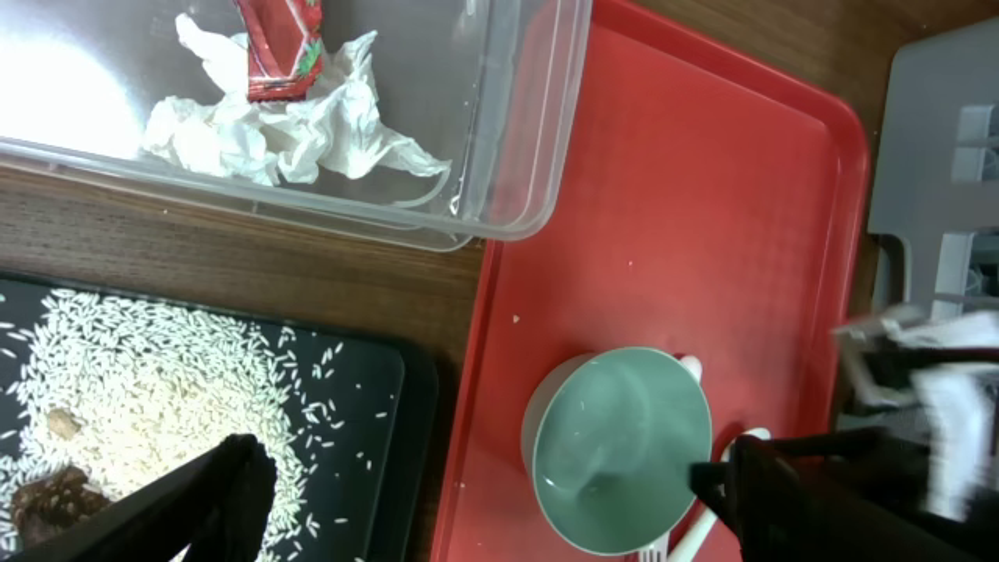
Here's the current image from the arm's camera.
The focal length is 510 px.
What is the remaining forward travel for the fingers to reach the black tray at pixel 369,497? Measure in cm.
12.8 cm.

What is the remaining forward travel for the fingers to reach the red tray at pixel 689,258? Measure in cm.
25.4 cm.

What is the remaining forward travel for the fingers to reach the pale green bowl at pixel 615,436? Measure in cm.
18.3 cm.

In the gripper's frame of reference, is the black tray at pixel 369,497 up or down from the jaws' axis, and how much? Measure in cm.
15.8 cm down.

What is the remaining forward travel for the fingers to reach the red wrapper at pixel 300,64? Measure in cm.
15.7 cm.

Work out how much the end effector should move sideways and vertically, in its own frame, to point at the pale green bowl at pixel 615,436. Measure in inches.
3.0 in to the right and 6.5 in down.

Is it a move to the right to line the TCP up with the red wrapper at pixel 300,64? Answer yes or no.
No.

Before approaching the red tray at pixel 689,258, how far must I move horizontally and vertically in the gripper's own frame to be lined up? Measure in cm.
13.1 cm to the right and 6.8 cm down.

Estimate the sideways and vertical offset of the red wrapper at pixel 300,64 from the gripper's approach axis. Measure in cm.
8.3 cm to the left and 6.1 cm up.

